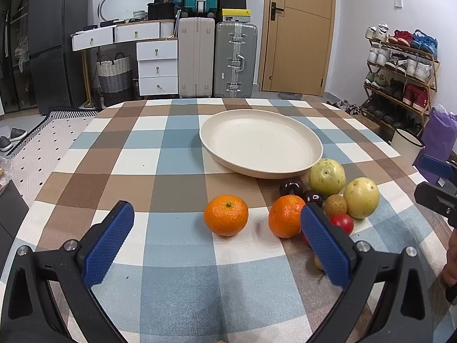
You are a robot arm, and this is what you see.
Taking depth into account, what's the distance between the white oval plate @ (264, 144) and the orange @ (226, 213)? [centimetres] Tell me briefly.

Close to 18.3 cm.

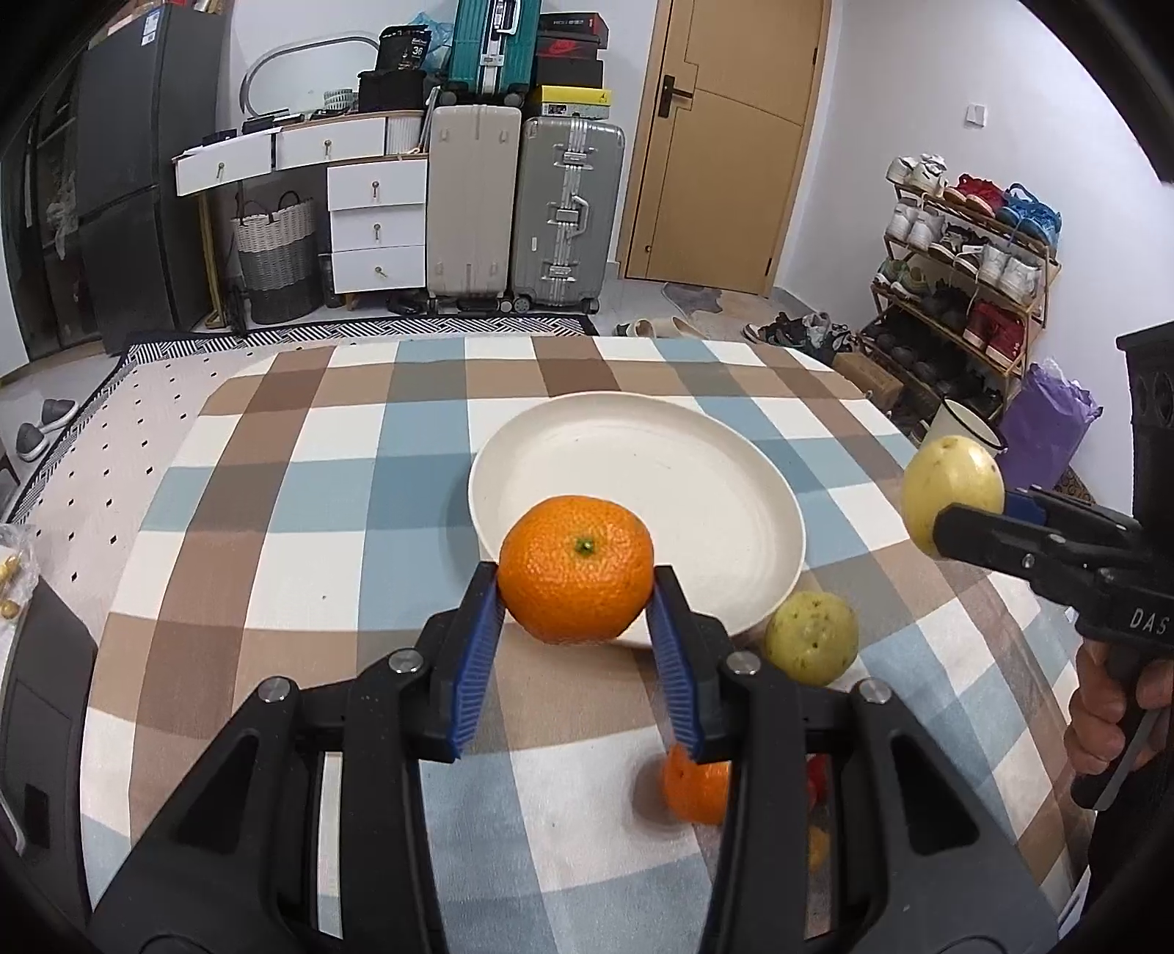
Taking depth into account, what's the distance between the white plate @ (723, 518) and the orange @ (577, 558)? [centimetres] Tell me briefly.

Close to 19.6 cm.

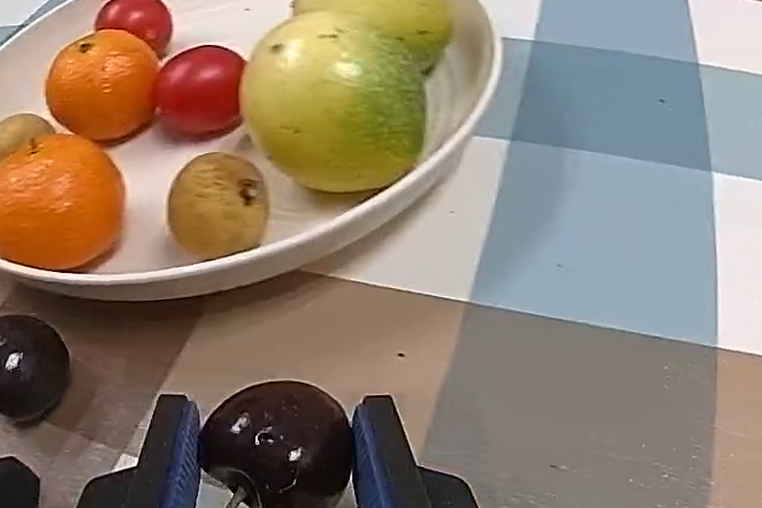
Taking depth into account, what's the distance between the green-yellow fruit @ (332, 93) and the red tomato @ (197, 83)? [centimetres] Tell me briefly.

Close to 6.3 cm.

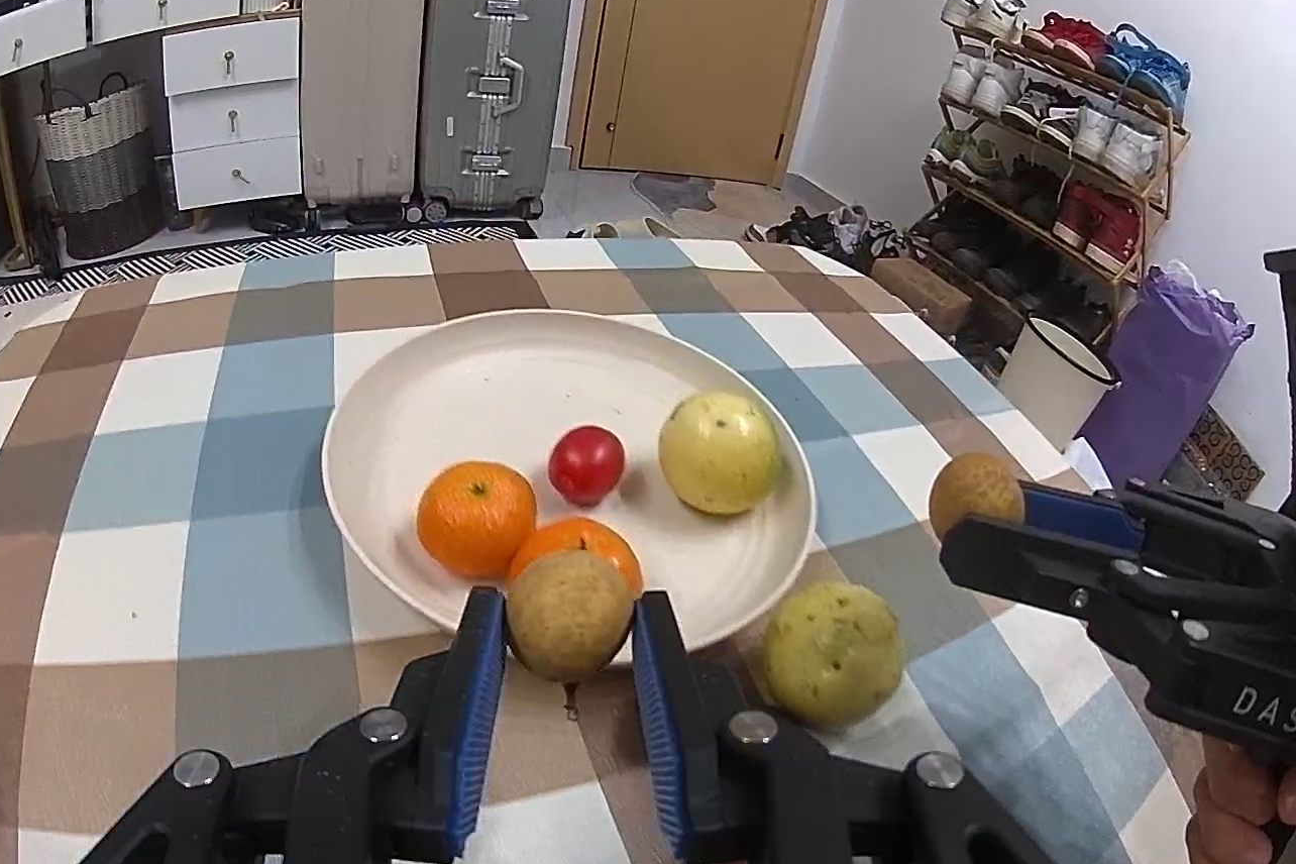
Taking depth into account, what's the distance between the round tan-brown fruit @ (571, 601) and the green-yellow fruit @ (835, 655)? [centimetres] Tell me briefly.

Close to 9.6 cm.

